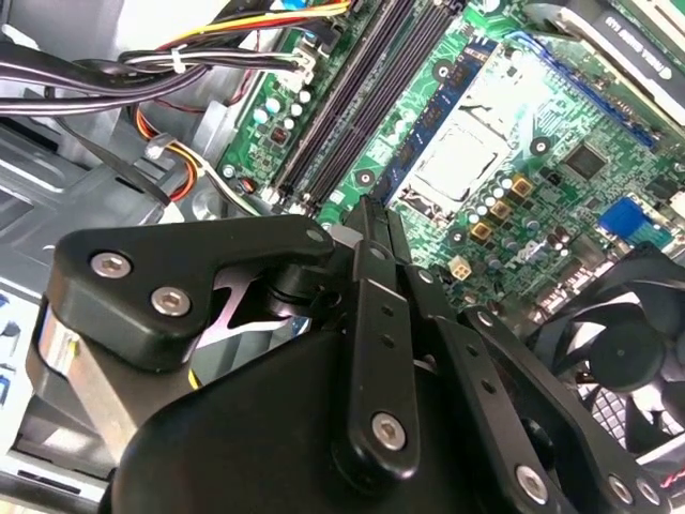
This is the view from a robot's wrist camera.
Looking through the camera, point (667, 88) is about 6.6 inches away.
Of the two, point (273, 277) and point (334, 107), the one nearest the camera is point (273, 277).
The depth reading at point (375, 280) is 4.3 inches.
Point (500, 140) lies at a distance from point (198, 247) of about 8.2 inches.
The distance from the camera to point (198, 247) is 3.6 inches.
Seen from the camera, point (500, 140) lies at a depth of 9.7 inches.
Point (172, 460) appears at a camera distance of 2.1 inches.
